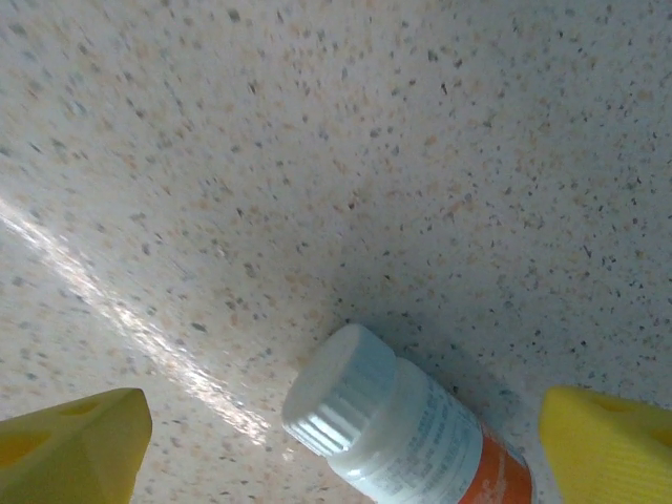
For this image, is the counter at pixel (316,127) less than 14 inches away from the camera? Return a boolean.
True
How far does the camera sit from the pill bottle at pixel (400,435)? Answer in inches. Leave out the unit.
4.7
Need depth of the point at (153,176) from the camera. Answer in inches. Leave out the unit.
5.7
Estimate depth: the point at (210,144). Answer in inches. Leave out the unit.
5.7
